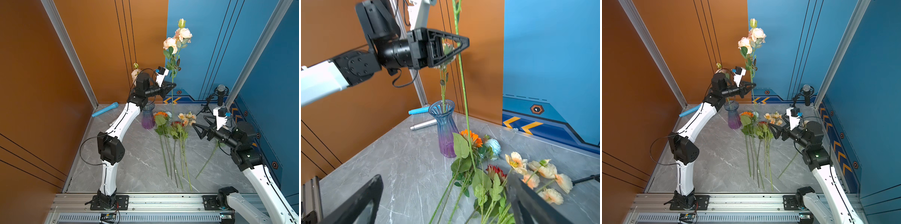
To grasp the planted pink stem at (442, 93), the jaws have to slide left.
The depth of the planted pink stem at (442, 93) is 50.3 centimetres.
